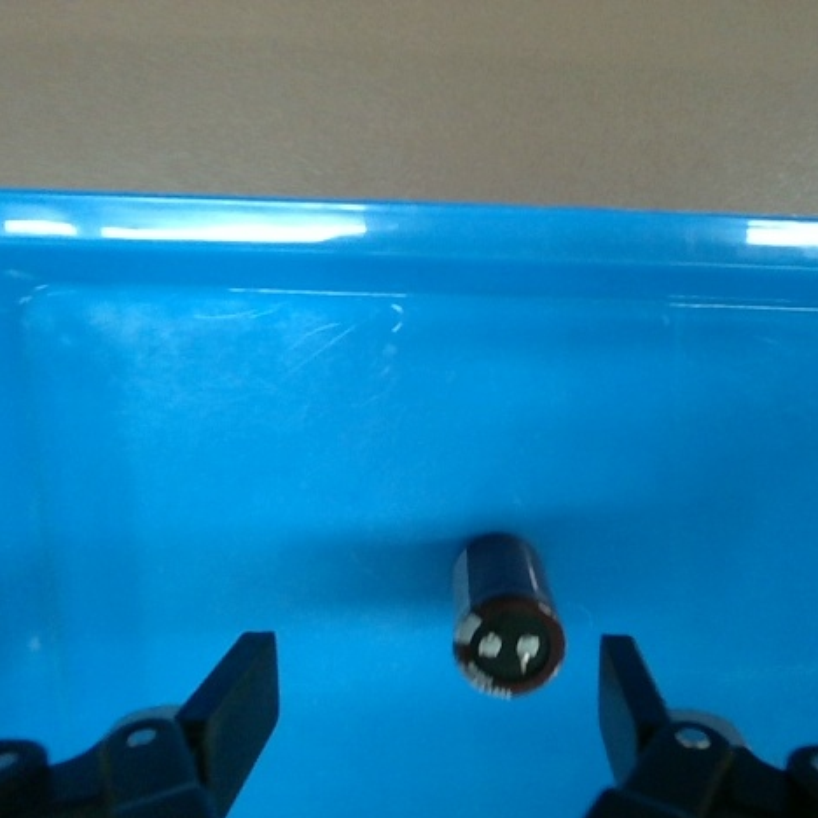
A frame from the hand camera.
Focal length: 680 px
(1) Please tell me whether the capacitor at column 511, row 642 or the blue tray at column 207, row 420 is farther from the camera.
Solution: blue tray
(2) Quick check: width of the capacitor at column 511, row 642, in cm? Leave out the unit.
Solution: 2.6
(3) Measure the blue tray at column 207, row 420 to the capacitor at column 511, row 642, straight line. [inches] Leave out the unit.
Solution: 4.5
